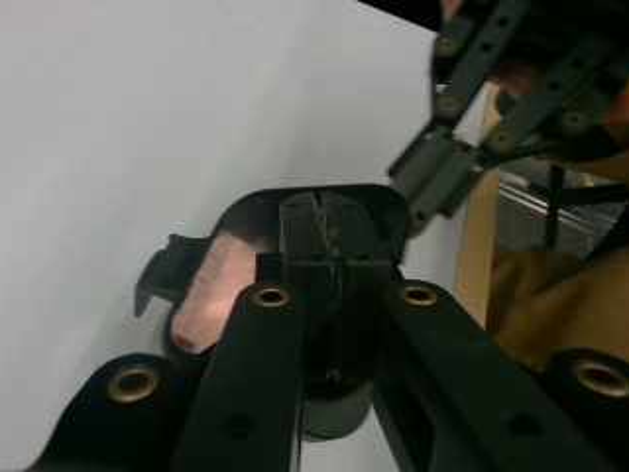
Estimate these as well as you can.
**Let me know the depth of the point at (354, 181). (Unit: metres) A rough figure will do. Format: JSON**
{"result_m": 0.31}

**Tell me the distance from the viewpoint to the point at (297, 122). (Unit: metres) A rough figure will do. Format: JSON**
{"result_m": 0.33}

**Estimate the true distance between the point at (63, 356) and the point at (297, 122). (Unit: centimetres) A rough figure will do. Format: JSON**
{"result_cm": 22}

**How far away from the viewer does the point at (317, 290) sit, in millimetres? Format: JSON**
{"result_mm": 86}

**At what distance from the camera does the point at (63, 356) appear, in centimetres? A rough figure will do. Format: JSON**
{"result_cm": 21}

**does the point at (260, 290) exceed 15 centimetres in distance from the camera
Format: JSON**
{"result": false}

